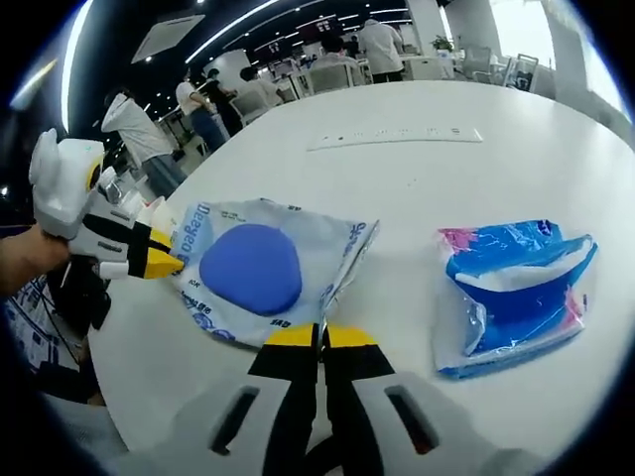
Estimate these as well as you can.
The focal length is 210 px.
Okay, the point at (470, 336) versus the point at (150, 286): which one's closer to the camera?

The point at (470, 336).

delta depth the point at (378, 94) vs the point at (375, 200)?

About 30.5 centimeters.

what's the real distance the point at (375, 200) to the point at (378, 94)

About 50.6 centimeters.

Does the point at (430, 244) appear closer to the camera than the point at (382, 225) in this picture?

Yep.

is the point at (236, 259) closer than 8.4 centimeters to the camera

Nope.

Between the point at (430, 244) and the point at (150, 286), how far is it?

About 37.2 centimeters.

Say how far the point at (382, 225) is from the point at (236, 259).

About 13.3 centimeters.

